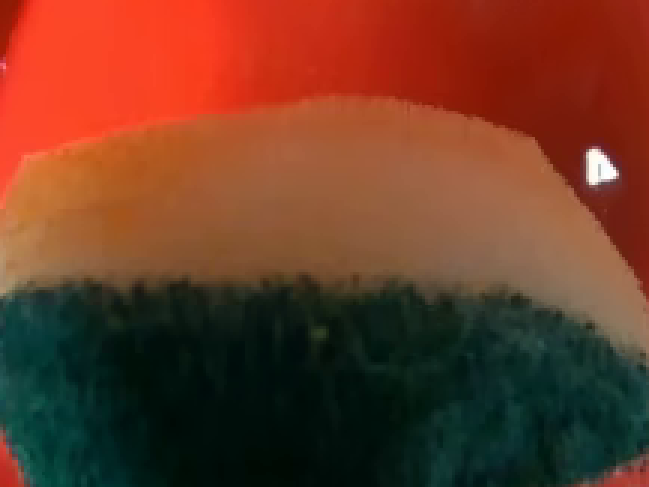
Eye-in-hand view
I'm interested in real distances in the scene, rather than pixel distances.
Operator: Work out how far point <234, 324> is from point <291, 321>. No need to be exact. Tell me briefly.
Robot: About 4 mm apart.
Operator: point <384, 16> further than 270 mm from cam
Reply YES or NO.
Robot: NO
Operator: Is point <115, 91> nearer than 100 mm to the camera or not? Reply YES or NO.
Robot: NO
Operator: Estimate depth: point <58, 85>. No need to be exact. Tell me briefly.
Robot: About 135 mm from the camera.
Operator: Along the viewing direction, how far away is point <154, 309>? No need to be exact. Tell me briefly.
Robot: 69 mm.
